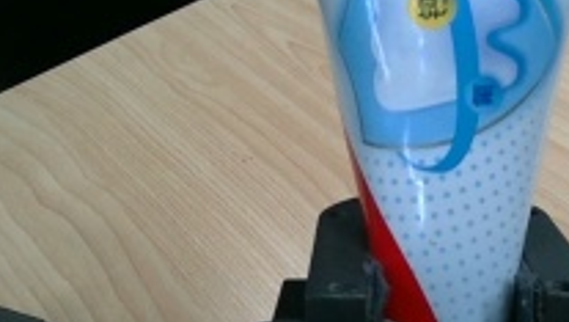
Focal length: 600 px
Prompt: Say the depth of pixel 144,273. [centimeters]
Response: ~29.5 cm

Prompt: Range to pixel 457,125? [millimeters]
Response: ~68 mm

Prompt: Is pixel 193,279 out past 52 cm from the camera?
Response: no

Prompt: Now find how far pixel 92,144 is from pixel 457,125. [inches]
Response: ~13.2 in

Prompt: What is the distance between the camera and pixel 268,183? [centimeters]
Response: ~32.5 cm

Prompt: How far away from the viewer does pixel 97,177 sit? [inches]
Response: ~14.0 in

